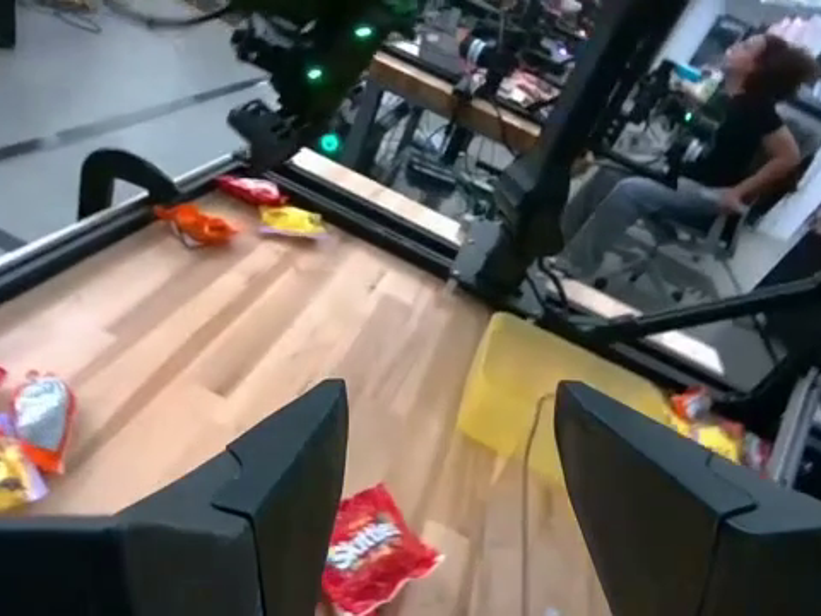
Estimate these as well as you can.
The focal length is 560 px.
lateral correction for the red candy packet located at (378, 556) (m; use signs: + is right): -0.028
the red candy packet located at (378, 556) depth (from camera) (m): 0.341
the red candy packet located at (378, 556) above/below tool axis (wrist cam) (m; use signs: + is down): 0.203
